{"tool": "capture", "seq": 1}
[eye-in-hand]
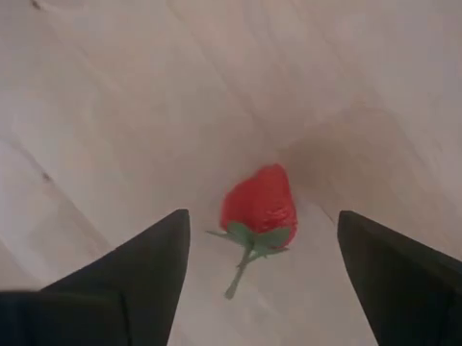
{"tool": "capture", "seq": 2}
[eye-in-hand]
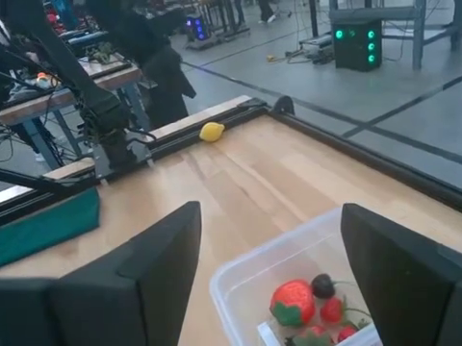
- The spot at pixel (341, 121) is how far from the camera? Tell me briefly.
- 252.4 cm or so.
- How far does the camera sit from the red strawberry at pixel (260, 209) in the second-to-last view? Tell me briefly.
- 11.3 cm.
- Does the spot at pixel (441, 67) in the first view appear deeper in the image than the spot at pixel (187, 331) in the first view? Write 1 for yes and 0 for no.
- 0
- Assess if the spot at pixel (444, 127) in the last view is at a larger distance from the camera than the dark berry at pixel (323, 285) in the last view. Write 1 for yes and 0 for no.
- 1
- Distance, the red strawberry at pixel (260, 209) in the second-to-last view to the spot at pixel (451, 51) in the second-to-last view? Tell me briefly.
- My estimate is 9.8 cm.
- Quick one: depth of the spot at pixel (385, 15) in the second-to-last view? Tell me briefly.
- Close to 11.8 cm.
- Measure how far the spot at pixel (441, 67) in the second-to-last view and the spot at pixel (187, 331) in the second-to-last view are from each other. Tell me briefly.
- Best guess: 16.8 cm.
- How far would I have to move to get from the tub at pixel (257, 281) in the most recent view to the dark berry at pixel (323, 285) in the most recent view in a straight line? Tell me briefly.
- About 7.8 cm.
